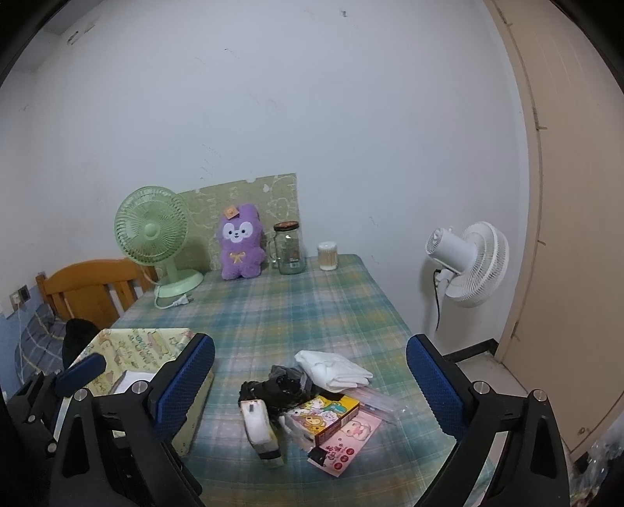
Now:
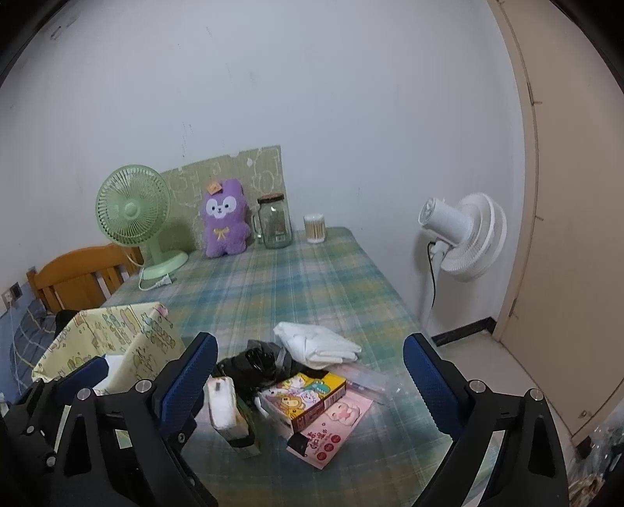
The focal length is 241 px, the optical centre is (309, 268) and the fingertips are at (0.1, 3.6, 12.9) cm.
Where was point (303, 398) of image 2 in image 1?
[324, 417]
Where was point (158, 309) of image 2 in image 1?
[188, 335]
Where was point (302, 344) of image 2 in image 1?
[323, 371]
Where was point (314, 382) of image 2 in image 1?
[332, 404]
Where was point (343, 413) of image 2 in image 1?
[356, 430]
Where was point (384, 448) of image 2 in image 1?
[391, 459]
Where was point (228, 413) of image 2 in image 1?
[262, 431]
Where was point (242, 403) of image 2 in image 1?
[270, 422]
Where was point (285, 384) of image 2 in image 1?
[307, 405]
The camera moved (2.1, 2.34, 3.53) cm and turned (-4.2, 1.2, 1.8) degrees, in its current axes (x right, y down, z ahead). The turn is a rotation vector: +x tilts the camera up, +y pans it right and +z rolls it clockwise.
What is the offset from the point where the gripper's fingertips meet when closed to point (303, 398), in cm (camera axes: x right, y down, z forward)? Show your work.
In image 1: (324, 417)
Lens distortion: too large to triangulate
Depth ≈ 19.6 cm
Right of the camera ≈ -0.6 cm
Down from the camera ≈ 11.8 cm
From the fingertips = (right, down, depth) - fingertips = (-0.6, 11.8, 19.6) - (0.1, 3.6, 12.9) = (-0.7, 8.2, 6.7) cm
Between the fingers? no
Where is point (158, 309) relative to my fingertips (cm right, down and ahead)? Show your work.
In image 1: (188, 335)
Lens distortion: too large to triangulate
Depth ≈ 25.5 cm
Right of the camera ≈ -18.9 cm
Down from the camera ≈ 5.1 cm
From the fingertips = (right, down, depth) - fingertips = (-18.9, 5.1, 25.5) - (0.1, 3.6, 12.9) = (-19.0, 1.5, 12.6) cm
Between the fingers? no
